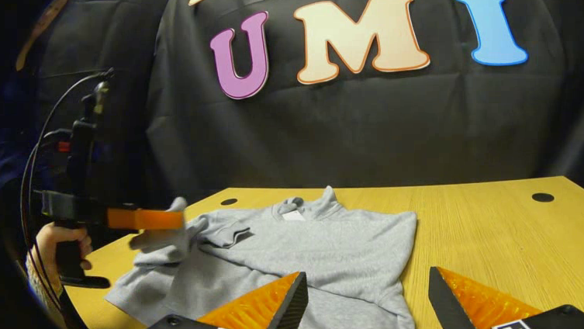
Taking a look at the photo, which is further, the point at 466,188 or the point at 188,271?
the point at 466,188

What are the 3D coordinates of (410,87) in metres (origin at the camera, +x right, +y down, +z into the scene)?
(0.294, -0.231, 0.560)

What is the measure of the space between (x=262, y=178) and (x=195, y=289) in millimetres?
563

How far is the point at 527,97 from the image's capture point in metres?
0.411

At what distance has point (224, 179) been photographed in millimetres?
942

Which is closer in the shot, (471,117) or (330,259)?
(330,259)

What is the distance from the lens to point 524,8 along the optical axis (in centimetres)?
32.9

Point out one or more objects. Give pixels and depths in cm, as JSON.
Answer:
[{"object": "sweatshirt", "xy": [341, 268], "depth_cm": 32.1}]

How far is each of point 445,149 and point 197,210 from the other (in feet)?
2.481

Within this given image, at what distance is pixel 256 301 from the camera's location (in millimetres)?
111

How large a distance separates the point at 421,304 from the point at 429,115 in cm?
52.3

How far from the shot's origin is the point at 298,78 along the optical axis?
69.1 centimetres

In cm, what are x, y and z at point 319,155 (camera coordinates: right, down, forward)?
(8.2, -3.0, 73.3)

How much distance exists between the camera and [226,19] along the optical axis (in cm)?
76.0

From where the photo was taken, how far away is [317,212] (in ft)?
1.739

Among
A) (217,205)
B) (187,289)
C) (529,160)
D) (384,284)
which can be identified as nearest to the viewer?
(384,284)

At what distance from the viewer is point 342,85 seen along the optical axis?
2.105 ft

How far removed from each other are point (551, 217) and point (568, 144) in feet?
1.211
